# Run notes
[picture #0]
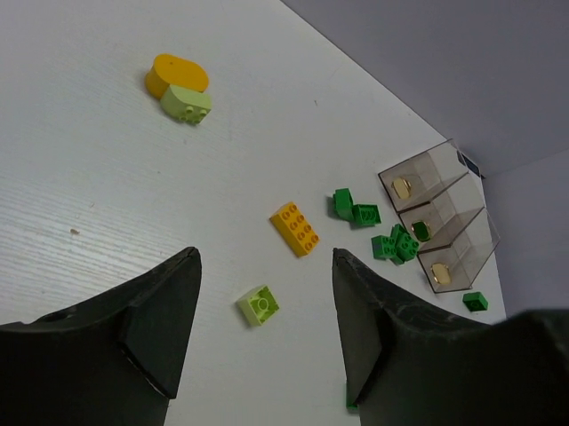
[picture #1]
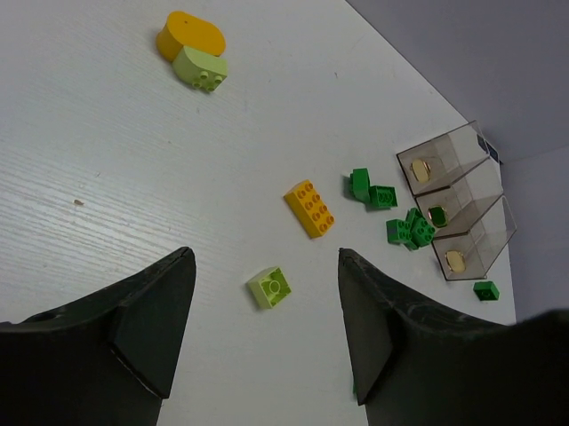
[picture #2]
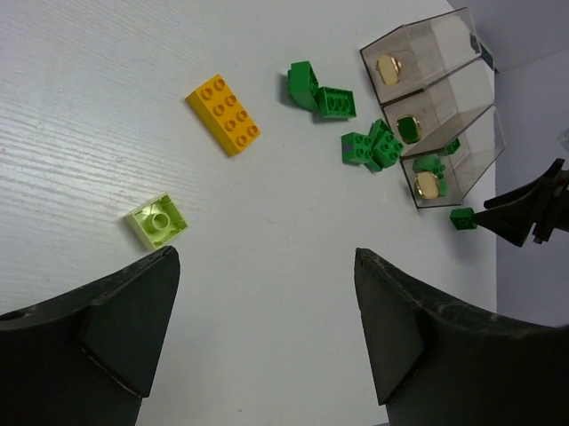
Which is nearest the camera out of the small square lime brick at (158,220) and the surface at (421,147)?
small square lime brick at (158,220)
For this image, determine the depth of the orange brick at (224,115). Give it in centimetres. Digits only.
30.0
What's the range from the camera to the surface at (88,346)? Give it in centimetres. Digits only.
8.0
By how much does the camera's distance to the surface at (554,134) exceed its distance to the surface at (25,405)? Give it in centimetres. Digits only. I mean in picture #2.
62.6
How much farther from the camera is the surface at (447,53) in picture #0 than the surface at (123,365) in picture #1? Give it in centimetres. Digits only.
57.4
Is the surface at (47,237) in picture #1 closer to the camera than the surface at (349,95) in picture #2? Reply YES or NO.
YES.
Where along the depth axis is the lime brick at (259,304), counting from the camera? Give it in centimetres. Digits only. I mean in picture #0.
37.8
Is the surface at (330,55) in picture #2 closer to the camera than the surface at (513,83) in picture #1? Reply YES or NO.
YES.
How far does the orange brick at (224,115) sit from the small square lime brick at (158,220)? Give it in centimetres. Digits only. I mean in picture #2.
10.7
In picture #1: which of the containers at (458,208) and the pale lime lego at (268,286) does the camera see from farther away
containers
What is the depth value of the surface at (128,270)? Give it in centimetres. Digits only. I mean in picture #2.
11.3
